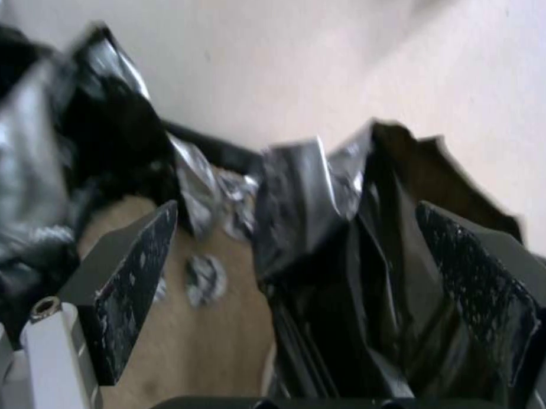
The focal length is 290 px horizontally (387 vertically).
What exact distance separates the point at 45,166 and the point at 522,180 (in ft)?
2.609

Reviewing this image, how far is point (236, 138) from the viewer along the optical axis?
1.727 ft

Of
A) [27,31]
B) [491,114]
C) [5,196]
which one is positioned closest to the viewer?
[5,196]

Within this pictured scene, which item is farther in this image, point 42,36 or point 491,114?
point 491,114

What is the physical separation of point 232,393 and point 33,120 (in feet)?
1.087

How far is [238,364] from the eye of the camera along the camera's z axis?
417 millimetres

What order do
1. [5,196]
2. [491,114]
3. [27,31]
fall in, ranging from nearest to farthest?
1. [5,196]
2. [27,31]
3. [491,114]

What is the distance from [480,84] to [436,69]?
0.081 metres

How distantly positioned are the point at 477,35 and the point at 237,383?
0.508 metres

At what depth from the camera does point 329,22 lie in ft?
1.322

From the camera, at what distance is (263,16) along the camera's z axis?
39.7 cm

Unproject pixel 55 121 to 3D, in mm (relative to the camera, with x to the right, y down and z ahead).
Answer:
(-215, -61, 278)

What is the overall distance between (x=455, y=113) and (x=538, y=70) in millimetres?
115

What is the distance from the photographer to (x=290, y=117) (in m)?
0.499

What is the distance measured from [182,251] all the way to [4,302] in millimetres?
212

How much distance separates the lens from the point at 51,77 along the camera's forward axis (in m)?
0.275

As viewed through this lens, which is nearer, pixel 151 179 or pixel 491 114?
pixel 151 179

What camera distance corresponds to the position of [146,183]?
43.7cm

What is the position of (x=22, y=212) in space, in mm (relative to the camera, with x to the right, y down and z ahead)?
(-230, 5, 258)

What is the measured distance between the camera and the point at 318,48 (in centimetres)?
42.6

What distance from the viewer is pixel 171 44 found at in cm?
41.8

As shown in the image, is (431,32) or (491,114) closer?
(431,32)

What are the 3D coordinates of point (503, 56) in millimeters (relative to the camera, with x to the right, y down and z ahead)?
(346, -168, 434)
